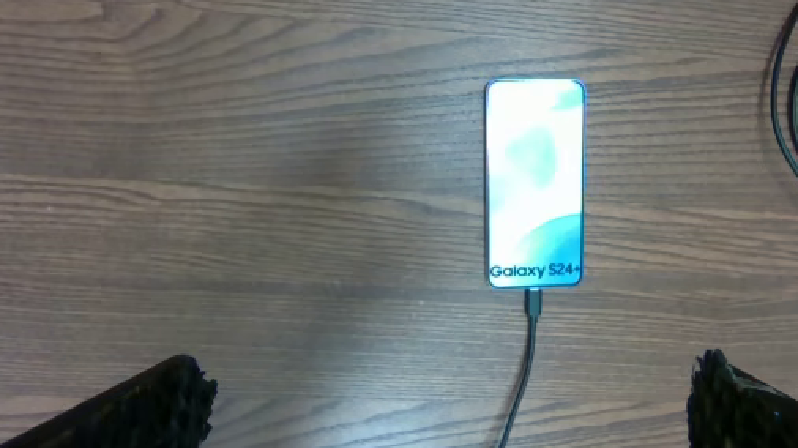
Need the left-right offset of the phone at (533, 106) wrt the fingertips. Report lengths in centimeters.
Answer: 5.8 right
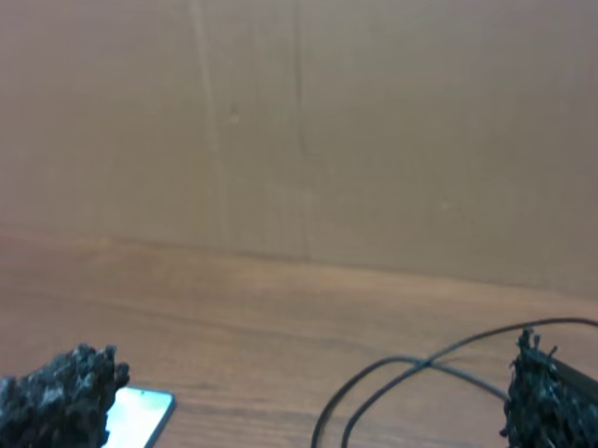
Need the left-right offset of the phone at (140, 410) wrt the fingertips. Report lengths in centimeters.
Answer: 17.7 left
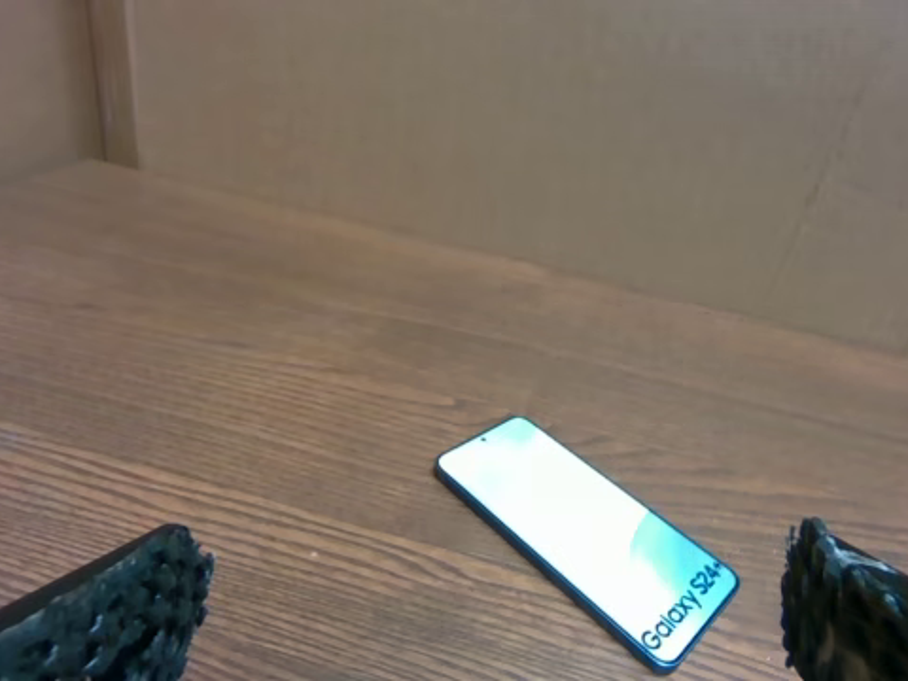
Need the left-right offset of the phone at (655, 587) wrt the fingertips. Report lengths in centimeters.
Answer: 7.3 right
